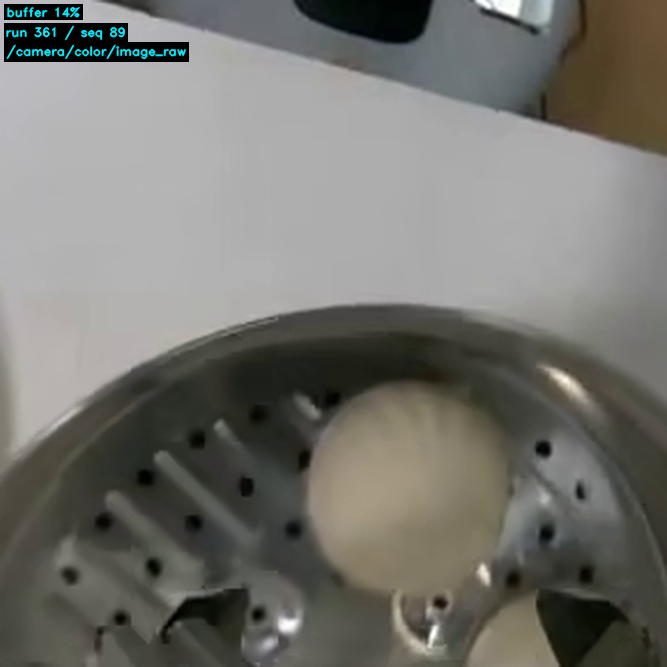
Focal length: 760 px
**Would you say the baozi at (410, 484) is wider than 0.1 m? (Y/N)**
N

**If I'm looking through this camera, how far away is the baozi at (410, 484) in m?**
roughly 0.252 m

